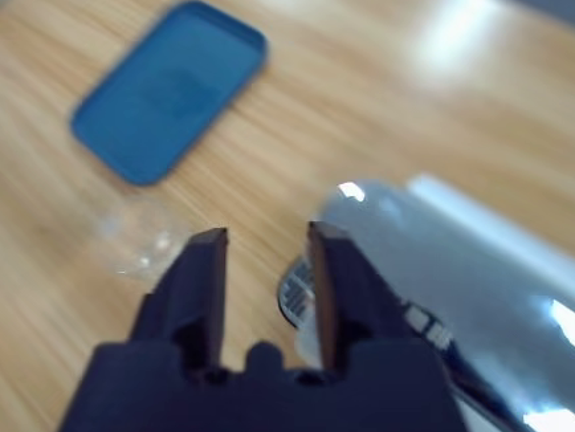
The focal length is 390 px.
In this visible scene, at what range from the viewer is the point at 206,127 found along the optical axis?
45.0cm

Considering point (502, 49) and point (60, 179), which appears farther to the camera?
point (60, 179)

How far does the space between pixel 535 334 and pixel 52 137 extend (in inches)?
21.31

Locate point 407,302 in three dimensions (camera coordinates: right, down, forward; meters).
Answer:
(0.041, 0.030, 0.134)

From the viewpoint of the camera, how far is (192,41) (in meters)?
0.50

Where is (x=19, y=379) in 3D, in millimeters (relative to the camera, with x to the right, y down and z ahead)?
(-276, 168, 374)

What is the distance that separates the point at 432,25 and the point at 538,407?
1.401 feet

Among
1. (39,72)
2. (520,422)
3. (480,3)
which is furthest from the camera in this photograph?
(39,72)

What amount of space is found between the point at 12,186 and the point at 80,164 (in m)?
0.10

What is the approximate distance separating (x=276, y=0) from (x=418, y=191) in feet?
1.42

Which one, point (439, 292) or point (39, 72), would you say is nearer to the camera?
point (439, 292)

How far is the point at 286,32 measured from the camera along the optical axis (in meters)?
0.48

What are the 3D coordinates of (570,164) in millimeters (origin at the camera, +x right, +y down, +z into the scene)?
(251, -44, 369)

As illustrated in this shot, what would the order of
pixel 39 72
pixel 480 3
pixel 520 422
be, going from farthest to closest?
pixel 39 72 > pixel 480 3 > pixel 520 422

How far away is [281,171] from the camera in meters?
0.42

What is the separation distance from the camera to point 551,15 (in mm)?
1324

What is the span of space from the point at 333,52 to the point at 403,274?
0.38 m

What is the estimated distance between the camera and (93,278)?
0.41 metres

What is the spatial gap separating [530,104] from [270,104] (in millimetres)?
255

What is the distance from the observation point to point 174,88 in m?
0.48

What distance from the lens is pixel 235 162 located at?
0.43 m

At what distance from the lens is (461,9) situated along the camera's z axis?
0.45m

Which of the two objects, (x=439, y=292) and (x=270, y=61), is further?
(x=270, y=61)
